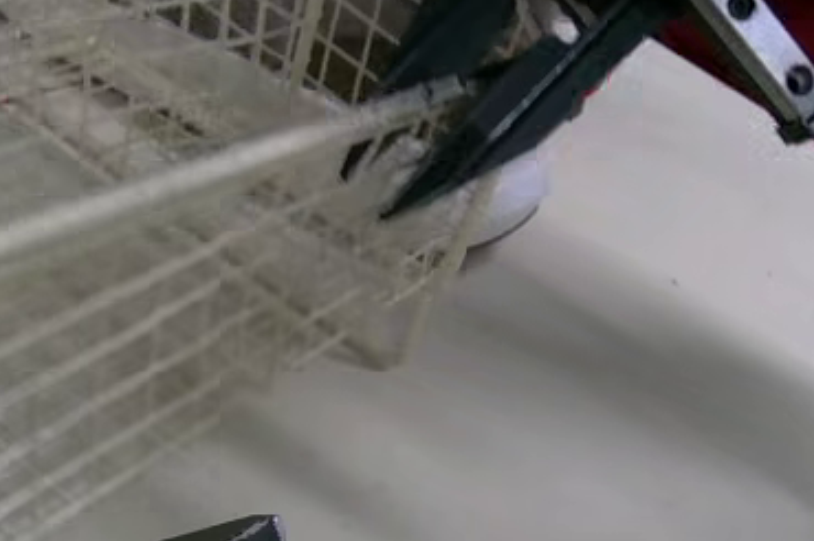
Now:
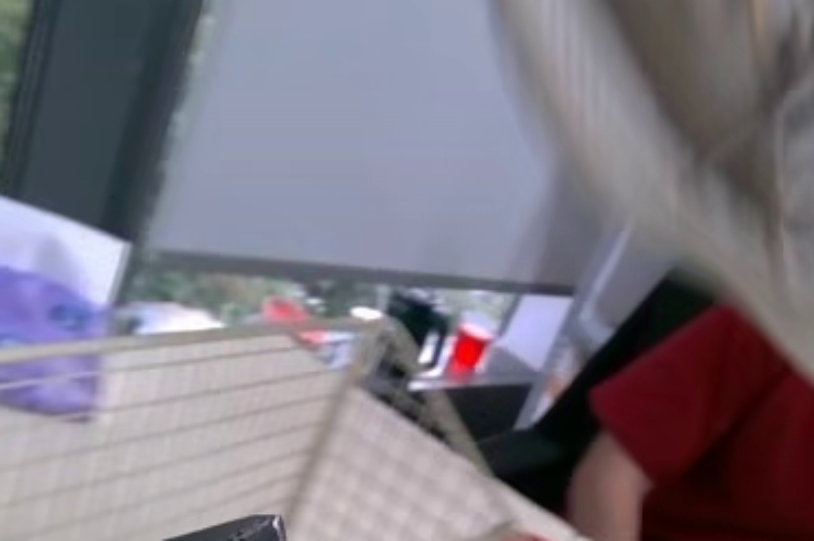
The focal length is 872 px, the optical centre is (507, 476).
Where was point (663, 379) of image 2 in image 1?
out of view
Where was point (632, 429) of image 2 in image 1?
out of view
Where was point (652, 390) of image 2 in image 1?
out of view
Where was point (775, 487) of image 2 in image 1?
out of view
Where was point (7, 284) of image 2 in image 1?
out of view
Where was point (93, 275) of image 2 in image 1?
out of view
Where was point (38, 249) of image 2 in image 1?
out of view
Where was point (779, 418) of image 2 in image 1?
out of view
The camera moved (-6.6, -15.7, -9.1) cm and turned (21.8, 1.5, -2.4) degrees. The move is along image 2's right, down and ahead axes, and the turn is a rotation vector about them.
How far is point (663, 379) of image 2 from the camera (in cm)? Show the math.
Same point in image 1: out of view, so can't triangulate
Depth by eye ≈ 92.3 cm
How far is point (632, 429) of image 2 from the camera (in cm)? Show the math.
Same point in image 1: out of view, so can't triangulate
Depth by eye ≈ 93.0 cm
